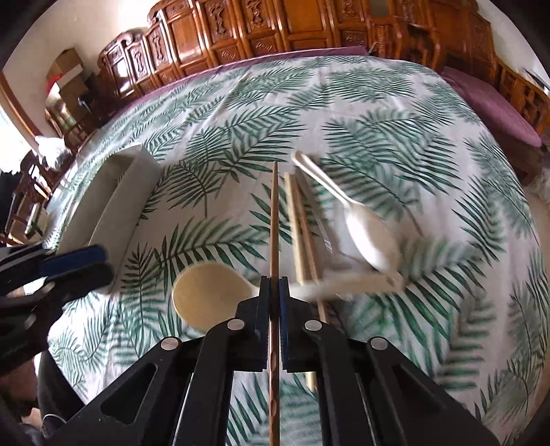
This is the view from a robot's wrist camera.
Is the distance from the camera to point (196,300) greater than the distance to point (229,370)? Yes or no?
yes
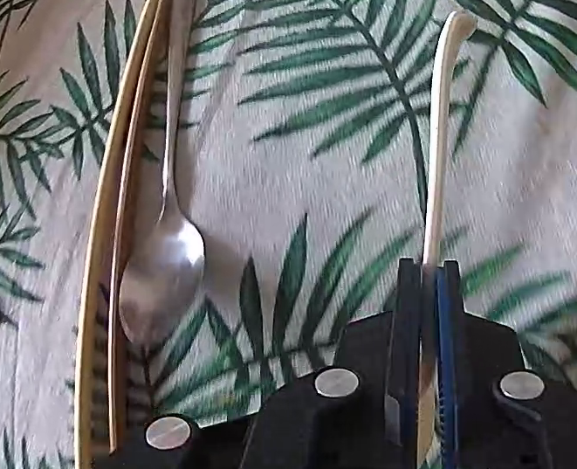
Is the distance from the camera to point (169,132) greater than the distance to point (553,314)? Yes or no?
yes
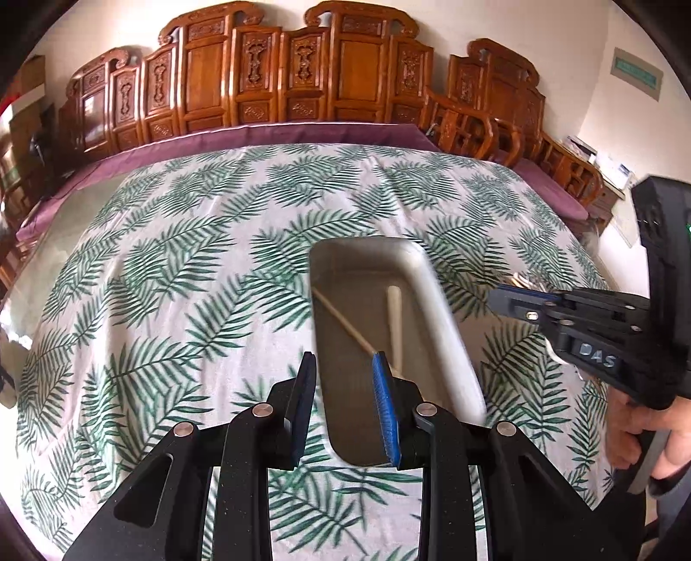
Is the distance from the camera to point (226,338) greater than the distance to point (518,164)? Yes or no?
no
